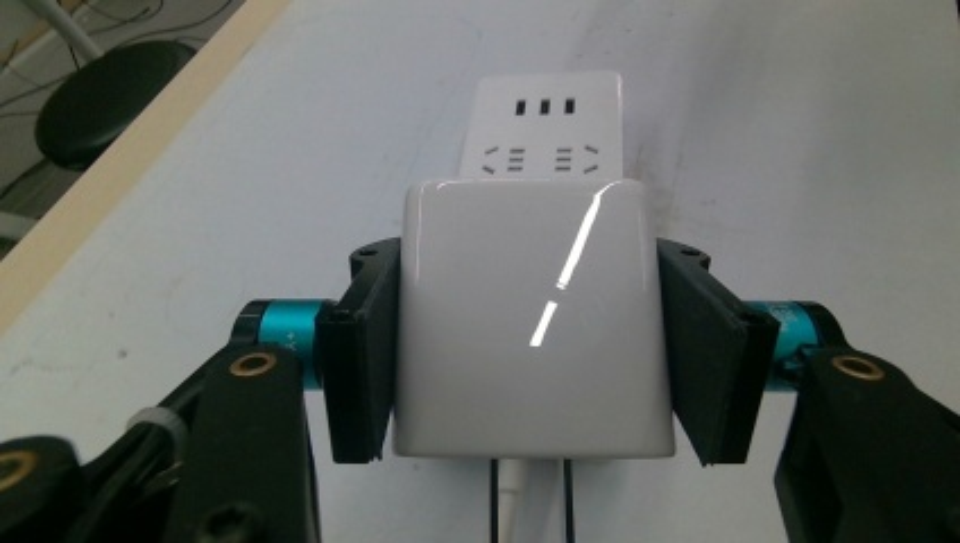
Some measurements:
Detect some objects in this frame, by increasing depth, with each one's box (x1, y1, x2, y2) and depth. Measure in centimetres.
white power strip: [460, 72, 623, 179]; 27.8 cm
black round stool: [34, 41, 195, 170]; 84.6 cm

